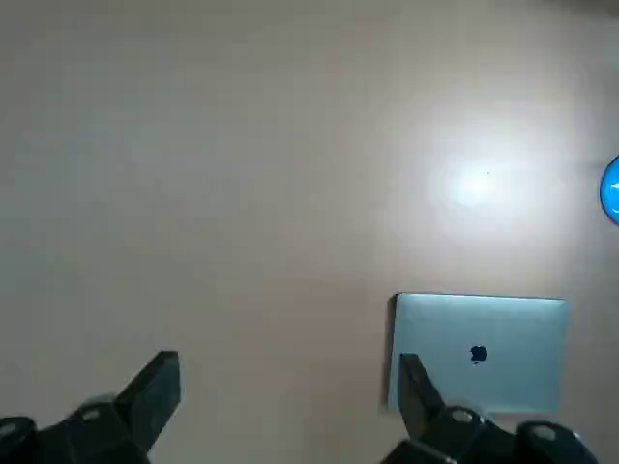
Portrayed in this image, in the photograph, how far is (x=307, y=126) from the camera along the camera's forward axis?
0.61 m

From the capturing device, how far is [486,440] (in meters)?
0.09

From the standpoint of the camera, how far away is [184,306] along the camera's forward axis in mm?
638

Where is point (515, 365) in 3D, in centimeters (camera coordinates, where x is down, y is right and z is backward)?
(22.4, 35.5, -64.8)

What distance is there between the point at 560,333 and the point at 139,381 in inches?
28.69

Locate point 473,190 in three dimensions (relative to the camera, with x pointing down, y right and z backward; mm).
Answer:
(-78, 273, -630)

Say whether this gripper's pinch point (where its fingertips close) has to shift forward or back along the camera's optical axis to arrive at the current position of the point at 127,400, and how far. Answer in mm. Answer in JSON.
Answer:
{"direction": "back", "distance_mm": 48}

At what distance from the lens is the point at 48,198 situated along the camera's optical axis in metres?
0.62

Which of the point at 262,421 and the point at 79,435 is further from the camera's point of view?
the point at 262,421

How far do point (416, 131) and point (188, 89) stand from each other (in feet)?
1.24

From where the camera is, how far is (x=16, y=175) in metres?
0.61

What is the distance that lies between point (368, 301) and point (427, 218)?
6.76 inches

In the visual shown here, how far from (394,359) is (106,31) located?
2.351 ft

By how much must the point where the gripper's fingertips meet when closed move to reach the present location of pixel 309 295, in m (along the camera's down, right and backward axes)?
(0.048, 0.006, -0.485)

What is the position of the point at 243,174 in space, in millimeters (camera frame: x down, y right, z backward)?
(-104, -112, -620)

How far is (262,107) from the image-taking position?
1.999 feet

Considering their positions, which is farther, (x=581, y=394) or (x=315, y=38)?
(x=581, y=394)

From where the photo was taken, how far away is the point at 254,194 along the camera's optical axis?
2.045 ft

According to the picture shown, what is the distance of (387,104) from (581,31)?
0.34 metres

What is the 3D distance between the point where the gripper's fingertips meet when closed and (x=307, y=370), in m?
0.53

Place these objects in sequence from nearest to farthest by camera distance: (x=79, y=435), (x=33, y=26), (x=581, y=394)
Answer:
1. (x=79, y=435)
2. (x=33, y=26)
3. (x=581, y=394)

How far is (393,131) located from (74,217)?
1.793 feet

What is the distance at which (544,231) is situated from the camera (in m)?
0.64

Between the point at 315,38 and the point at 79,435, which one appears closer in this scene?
the point at 79,435

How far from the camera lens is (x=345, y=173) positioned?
0.62 m

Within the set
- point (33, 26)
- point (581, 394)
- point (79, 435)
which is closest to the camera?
point (79, 435)

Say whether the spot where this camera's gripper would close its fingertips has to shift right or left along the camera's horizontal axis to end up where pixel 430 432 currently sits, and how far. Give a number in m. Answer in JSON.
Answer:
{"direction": "right", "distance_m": 0.038}
